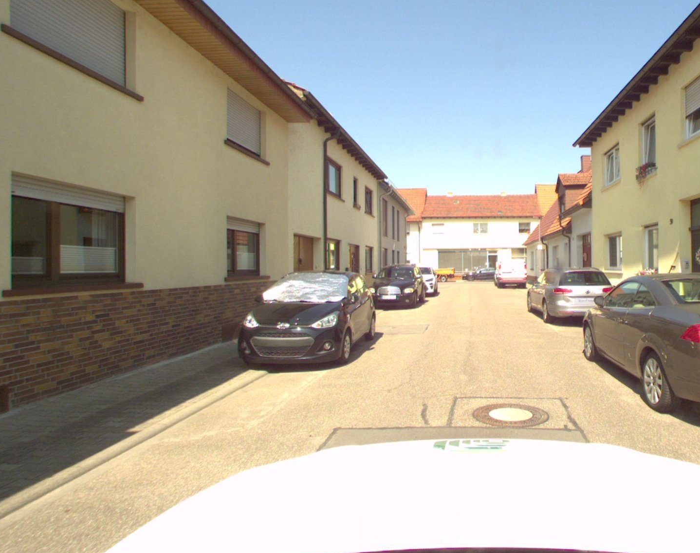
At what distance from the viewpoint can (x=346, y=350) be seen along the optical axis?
8006 mm

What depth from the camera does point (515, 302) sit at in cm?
1824

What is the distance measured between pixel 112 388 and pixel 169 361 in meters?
1.56

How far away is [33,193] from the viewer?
660 centimetres

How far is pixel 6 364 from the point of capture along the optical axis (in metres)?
6.08

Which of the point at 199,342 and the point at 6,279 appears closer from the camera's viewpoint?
the point at 6,279

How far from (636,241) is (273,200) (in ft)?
32.9

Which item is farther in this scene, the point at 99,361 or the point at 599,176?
the point at 599,176

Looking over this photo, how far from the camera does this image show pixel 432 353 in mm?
8145

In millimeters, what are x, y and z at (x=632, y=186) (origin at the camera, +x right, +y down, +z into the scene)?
(8129, -2564, 12061)

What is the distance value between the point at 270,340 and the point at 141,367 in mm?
1984

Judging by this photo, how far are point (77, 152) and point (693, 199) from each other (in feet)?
36.4

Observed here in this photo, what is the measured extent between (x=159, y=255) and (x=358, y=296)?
319 centimetres

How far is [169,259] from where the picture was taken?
8771 millimetres

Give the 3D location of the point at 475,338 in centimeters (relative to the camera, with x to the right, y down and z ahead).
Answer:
(268, 128, 961)

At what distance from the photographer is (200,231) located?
31.7 ft

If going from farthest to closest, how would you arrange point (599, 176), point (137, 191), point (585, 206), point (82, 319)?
point (585, 206) > point (599, 176) > point (137, 191) > point (82, 319)

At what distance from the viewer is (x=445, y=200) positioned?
5108 cm

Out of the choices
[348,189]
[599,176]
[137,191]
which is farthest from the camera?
[348,189]

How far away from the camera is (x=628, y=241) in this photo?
41.5 feet

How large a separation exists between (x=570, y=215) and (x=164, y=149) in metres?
16.6

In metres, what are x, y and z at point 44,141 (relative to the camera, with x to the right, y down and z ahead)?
(-3.40, -1.57, 6.50)

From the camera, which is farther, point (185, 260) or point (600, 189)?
point (600, 189)
